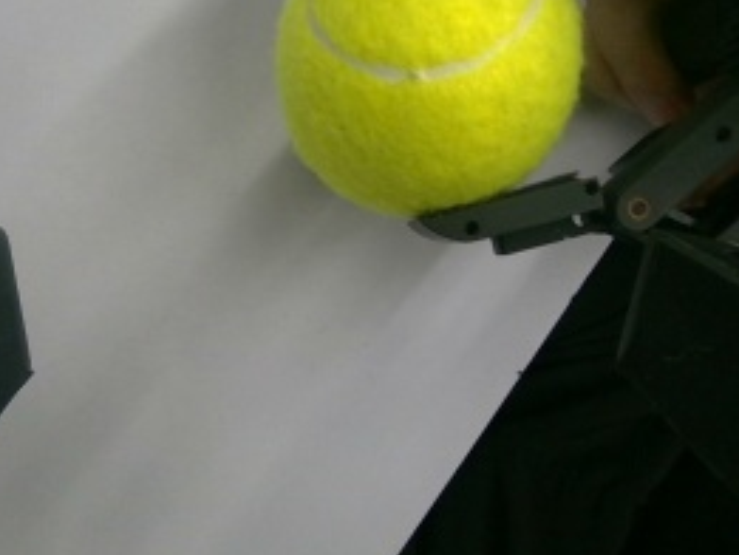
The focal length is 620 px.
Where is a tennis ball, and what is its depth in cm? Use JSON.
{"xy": [428, 35], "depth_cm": 11.3}
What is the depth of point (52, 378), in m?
0.171
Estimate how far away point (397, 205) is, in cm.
13.4
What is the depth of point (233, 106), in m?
0.190
